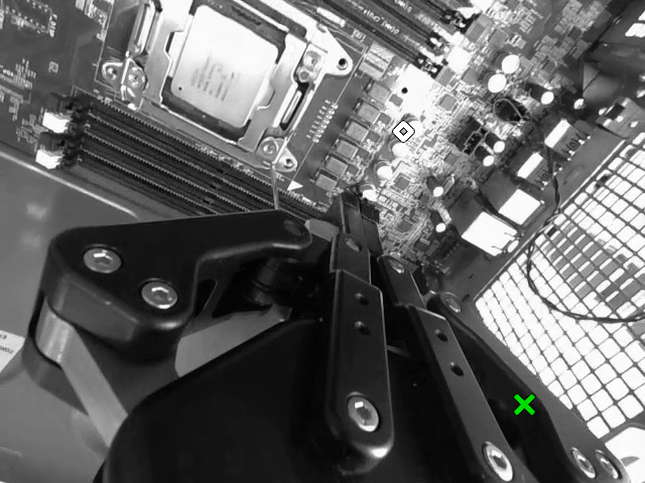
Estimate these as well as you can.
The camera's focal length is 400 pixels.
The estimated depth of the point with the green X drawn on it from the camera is 9.0 centimetres.
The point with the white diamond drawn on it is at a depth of 20.0 centimetres.
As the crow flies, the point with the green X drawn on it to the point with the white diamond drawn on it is 14.3 centimetres.
